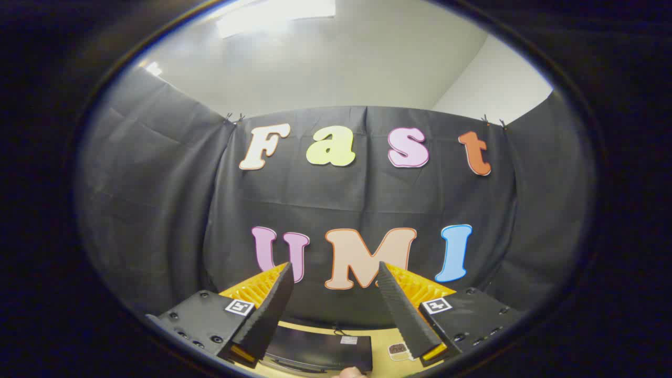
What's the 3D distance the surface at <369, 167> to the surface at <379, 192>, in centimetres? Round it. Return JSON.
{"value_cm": 14}
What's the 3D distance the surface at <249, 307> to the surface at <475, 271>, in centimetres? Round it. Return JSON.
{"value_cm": 91}
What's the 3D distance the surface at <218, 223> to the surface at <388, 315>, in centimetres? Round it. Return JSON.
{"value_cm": 100}
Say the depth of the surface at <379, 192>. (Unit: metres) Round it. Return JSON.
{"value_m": 0.69}
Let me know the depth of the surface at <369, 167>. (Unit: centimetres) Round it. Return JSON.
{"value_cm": 73}
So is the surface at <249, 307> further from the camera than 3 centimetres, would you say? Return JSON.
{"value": true}
